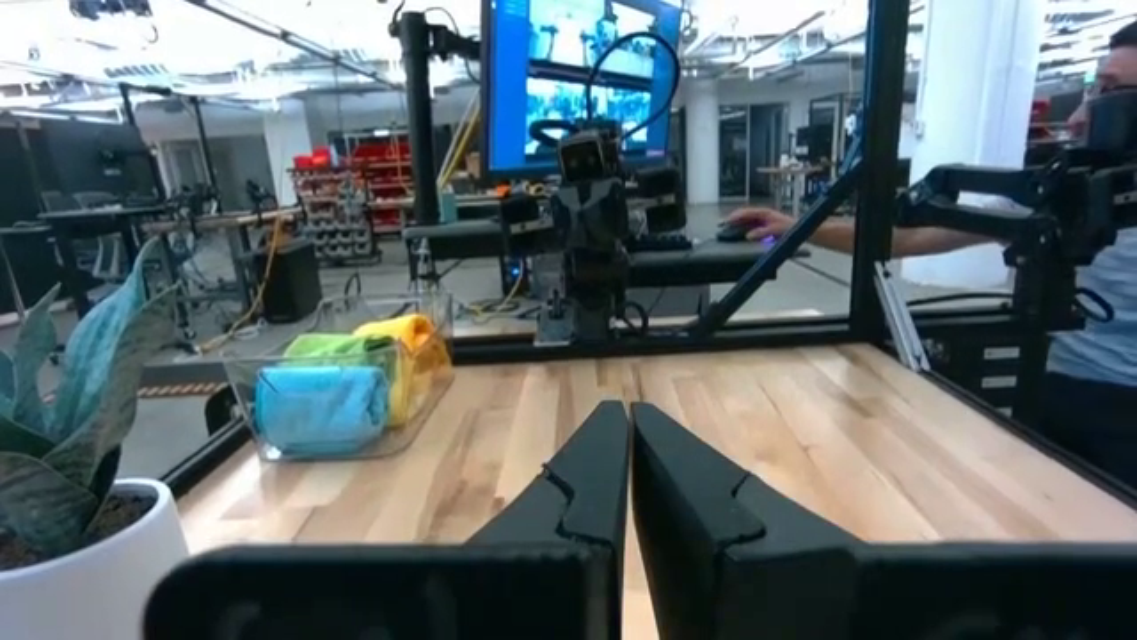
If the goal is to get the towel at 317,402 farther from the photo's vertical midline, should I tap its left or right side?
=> right
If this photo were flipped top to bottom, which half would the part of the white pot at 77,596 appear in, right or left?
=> left
